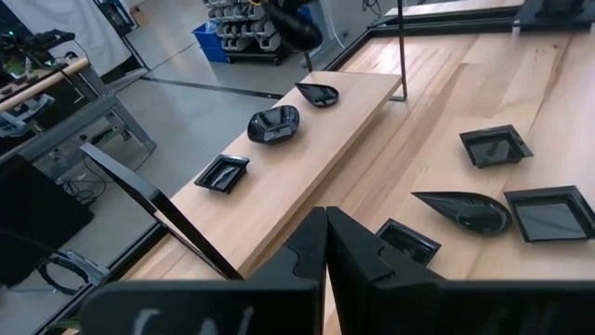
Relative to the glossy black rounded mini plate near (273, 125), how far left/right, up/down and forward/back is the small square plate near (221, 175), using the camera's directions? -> left by 2.9 inches / down by 3.1 inches / back by 1.7 inches
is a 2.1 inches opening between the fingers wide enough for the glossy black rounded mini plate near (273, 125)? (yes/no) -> no
